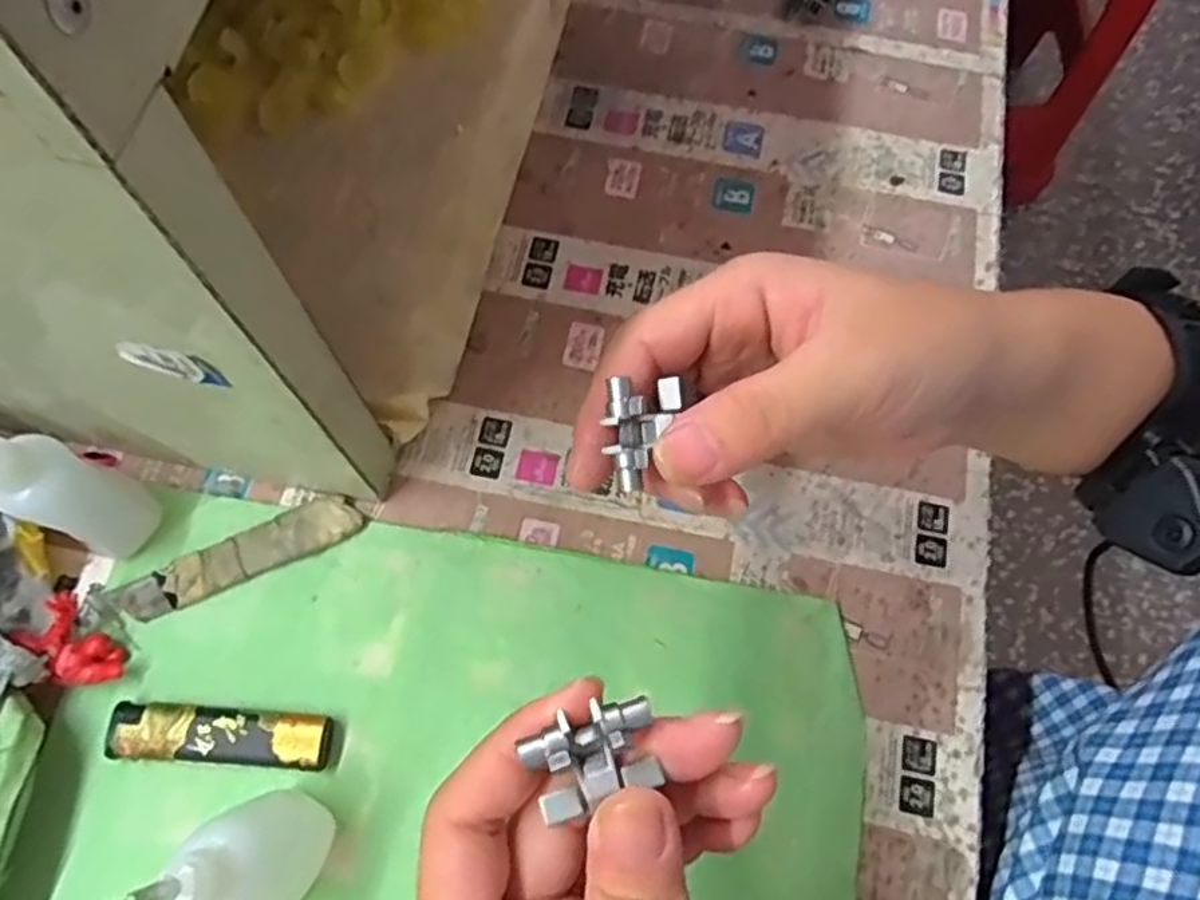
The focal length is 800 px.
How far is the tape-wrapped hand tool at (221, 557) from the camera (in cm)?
32.1
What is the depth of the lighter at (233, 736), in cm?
29.4
